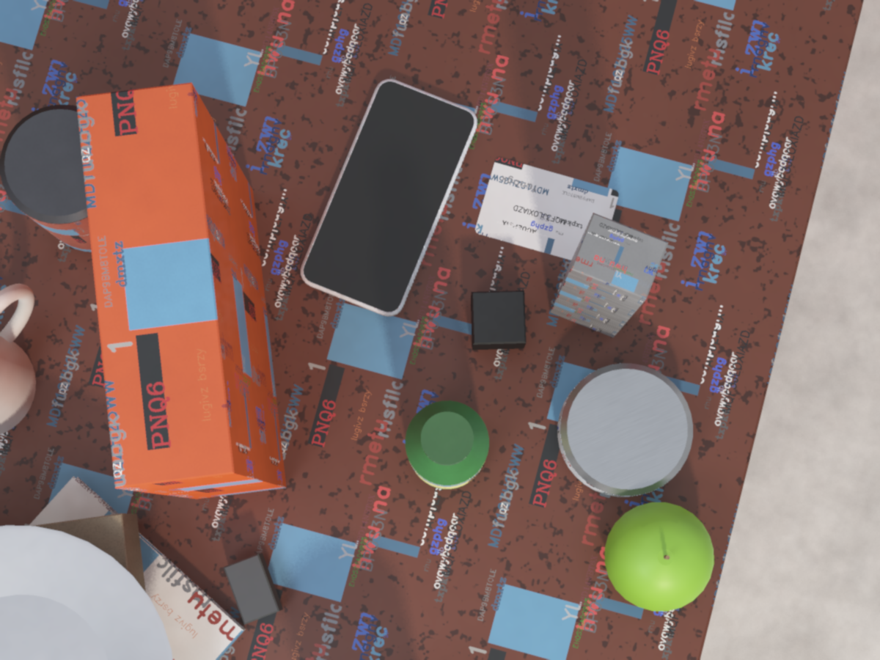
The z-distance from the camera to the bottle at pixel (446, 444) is 937 millimetres.
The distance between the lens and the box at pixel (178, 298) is 829 millimetres.
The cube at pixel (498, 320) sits 1064 millimetres from the camera.
